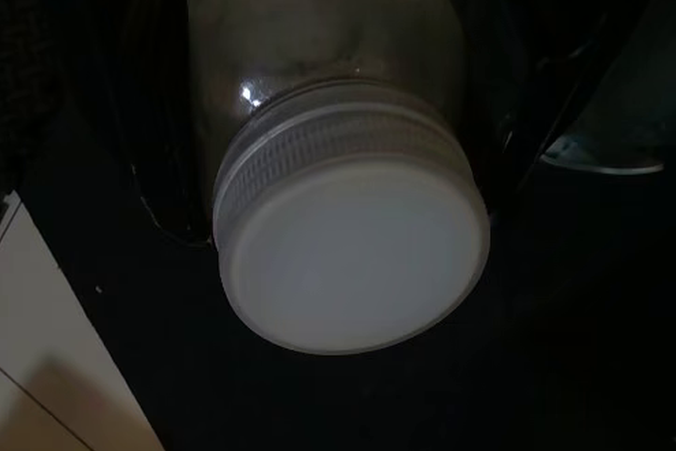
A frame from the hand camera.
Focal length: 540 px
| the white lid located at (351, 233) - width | 3.1 cm |
